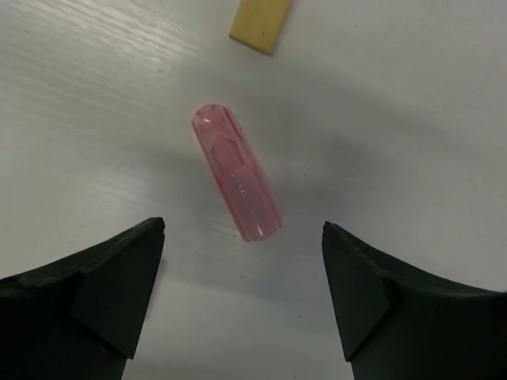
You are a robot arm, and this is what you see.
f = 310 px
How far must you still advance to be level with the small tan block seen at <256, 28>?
approx. 83 millimeters
